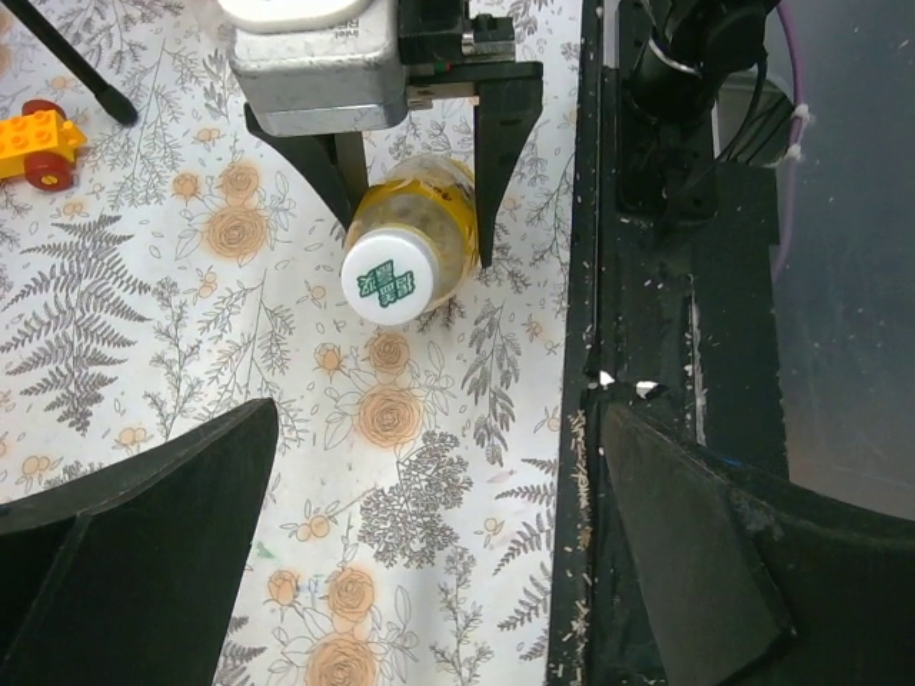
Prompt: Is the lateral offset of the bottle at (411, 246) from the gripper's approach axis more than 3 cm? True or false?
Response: False.

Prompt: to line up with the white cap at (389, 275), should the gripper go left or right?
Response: Left.

